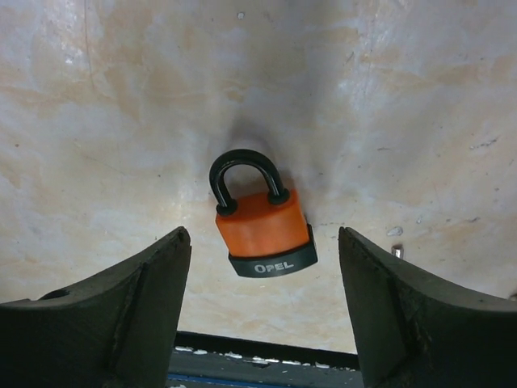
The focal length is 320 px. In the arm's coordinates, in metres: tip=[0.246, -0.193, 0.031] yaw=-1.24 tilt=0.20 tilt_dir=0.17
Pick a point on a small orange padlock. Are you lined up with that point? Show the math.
Small orange padlock: at (266, 232)
Where the gripper would land: (264, 232)
Error right in the image ≈ 0.001 m
Error up in the image ≈ 0.000 m
Image right, in the arm's axes = (cos(yaw), sin(yaw)) = (cos(-1.24), sin(-1.24)) = (0.325, -0.946)
Image up, in the arm's axes = (-sin(yaw), cos(yaw)) = (0.946, 0.325)
Move = error right × image right + error up × image up = 0.001 × (0.325, -0.946) + 0.000 × (0.946, 0.325) = (0.000, -0.001) m
New position = tip + move = (0.246, -0.193) + (0.000, -0.001) = (0.246, -0.194) m
Length of the move = √(0.000² + (-0.001)²) = 0.001 m
Lined up (within 0.02 m)? 0.001 < 0.02, so yes
